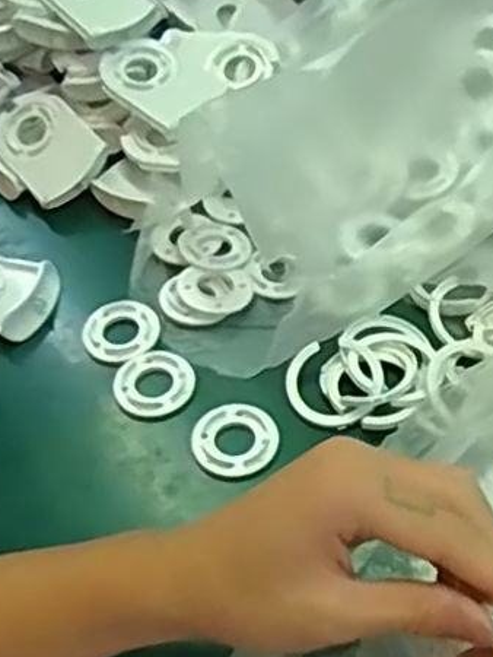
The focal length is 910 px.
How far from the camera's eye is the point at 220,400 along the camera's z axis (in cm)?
48.7

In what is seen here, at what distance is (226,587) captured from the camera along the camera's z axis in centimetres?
31.3

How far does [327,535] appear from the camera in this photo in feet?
1.02

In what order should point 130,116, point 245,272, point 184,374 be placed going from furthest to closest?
1. point 130,116
2. point 245,272
3. point 184,374

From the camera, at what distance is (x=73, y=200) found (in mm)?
608

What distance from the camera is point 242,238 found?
1.872 ft

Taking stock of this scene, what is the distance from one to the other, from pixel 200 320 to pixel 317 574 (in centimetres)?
24.3

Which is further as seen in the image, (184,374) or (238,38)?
(238,38)

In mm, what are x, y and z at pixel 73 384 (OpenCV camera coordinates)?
(-98, 32, 510)

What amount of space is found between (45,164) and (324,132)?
0.19 m

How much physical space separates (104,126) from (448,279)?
25.9 centimetres

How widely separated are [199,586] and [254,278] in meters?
0.26

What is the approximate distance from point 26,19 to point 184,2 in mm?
113

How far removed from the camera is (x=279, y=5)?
659 mm

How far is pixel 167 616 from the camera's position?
0.32 meters

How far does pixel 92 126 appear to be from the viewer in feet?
2.04

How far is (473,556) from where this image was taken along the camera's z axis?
0.31 meters

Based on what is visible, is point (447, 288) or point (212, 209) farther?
point (212, 209)

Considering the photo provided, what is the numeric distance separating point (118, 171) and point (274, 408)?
23.0cm

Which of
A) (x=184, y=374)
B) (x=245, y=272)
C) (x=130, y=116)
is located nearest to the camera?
(x=184, y=374)

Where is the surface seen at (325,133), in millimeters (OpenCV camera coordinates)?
(50, -122, 578)

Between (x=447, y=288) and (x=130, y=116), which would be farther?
(x=130, y=116)

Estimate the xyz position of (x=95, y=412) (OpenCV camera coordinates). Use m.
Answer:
(-0.082, 0.045, 0.490)
